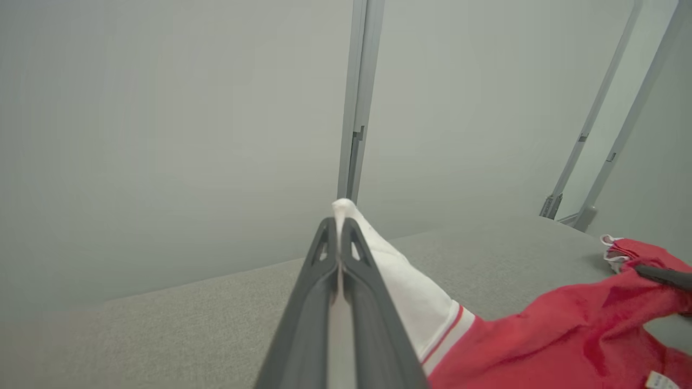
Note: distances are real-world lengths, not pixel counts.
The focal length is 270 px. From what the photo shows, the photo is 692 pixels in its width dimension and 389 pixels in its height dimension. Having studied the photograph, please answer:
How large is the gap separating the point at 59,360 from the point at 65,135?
0.360 m

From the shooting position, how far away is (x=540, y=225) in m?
0.578

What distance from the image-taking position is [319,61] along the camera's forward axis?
52.5cm

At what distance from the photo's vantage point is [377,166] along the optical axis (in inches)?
27.54

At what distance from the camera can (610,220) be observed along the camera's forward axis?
45.10 inches

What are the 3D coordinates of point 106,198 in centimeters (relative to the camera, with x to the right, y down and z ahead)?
(-42.9, -1.3, 45.7)

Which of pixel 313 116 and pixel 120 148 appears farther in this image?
pixel 313 116

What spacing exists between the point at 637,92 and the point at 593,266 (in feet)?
3.822

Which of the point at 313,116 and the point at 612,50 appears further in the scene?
the point at 612,50

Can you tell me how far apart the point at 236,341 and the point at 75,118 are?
0.441 meters

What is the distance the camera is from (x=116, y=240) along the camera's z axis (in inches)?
19.32

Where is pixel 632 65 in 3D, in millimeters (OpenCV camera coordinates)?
(1112, -546, 947)

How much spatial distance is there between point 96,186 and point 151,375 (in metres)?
0.395

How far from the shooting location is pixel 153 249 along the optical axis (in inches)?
20.82

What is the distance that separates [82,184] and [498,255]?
714 mm

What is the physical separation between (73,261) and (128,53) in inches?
15.43

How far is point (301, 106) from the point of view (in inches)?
21.54

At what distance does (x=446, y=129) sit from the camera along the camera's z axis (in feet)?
2.430

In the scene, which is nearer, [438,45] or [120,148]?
[120,148]

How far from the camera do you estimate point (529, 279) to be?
37.8cm

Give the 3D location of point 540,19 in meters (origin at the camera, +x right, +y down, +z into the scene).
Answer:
(0.548, -0.528, 0.710)

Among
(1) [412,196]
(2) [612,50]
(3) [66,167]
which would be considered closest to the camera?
(3) [66,167]

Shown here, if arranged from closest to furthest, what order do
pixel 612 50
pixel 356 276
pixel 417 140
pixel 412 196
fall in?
pixel 356 276, pixel 417 140, pixel 412 196, pixel 612 50
